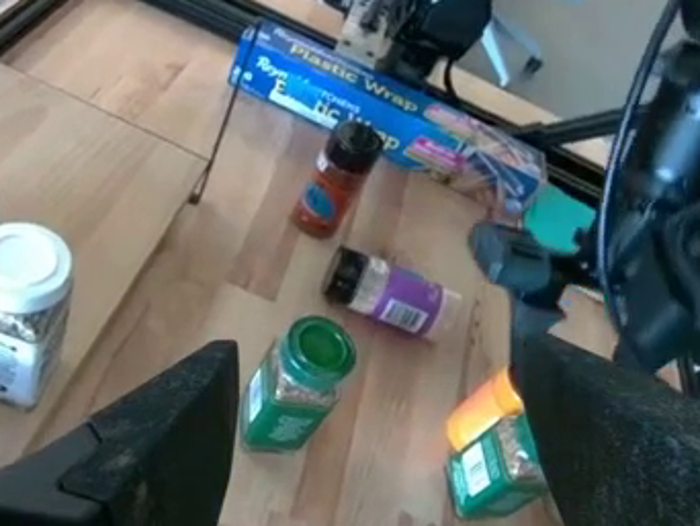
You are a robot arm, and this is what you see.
* **the green-lidded jar @ <305, 365> grasp width:** 0.052m
